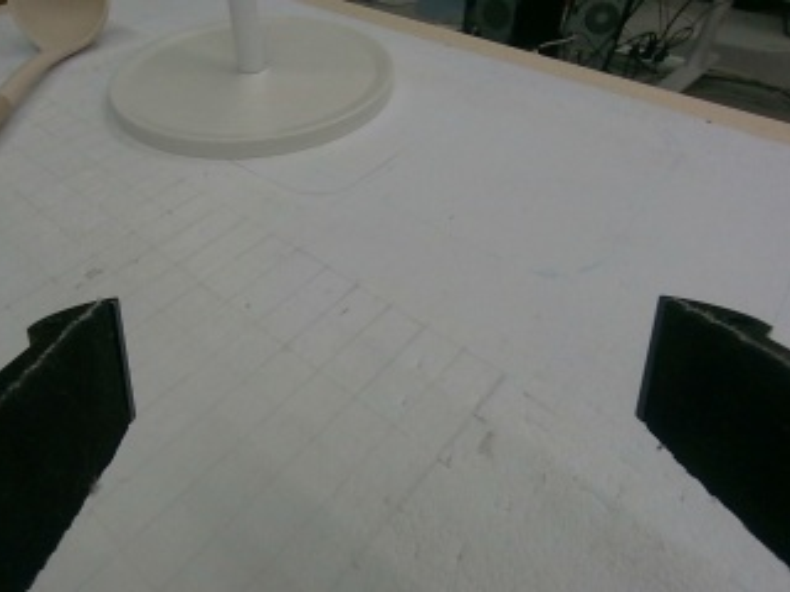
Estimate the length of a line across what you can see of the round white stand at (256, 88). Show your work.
Physical size ≈ 19.7 cm
Edges: (113, 108), (392, 70)
Size in the image = √((392 - 113)² + (108 - 70)²) = 282 px
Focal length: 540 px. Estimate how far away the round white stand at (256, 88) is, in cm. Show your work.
Distance from the camera = focal length · physical size / size in the image = 540 · 19.7 / 282 = 37.7 cm
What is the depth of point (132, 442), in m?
0.20
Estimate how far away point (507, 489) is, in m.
0.18
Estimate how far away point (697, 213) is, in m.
0.28
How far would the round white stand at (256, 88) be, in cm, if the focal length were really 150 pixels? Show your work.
Distance from the camera = focal length · physical size / size in the image = 150 · 19.7 / 282 = 10.5 cm
